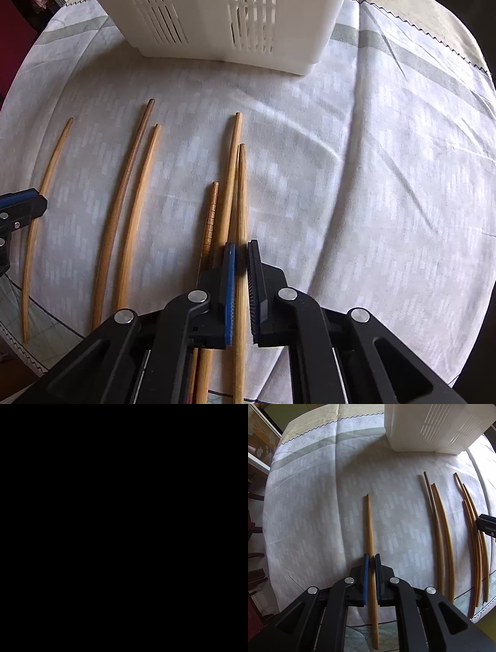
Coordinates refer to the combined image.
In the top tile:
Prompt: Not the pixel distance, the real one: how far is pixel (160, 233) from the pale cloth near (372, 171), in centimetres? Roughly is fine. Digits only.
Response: 13

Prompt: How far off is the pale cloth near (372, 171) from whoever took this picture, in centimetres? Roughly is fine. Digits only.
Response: 13

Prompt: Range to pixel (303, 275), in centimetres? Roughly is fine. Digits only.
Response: 13

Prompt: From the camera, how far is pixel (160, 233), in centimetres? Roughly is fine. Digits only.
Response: 13

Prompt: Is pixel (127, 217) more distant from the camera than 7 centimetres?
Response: yes

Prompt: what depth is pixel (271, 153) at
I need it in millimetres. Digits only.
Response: 133

